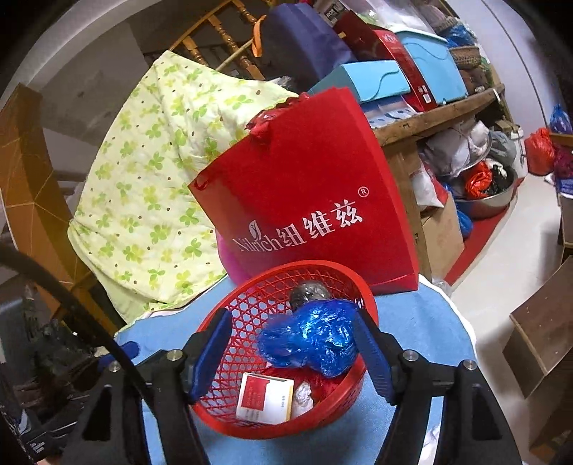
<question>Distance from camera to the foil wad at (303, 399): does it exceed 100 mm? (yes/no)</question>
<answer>yes</answer>
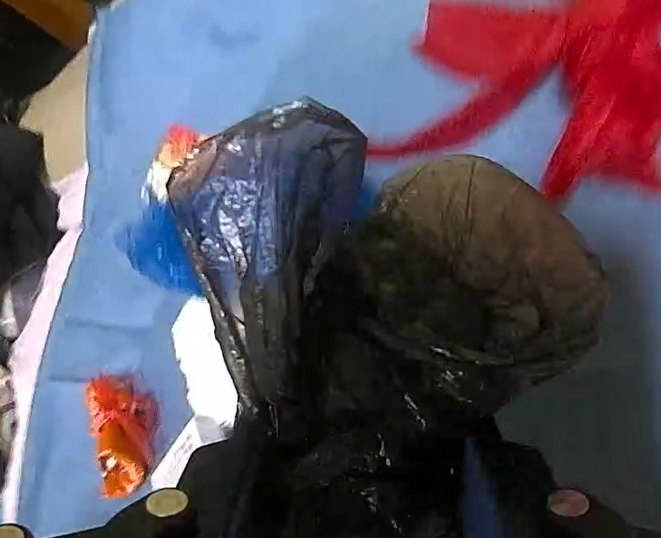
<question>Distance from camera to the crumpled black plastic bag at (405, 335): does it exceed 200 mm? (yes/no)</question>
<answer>no</answer>
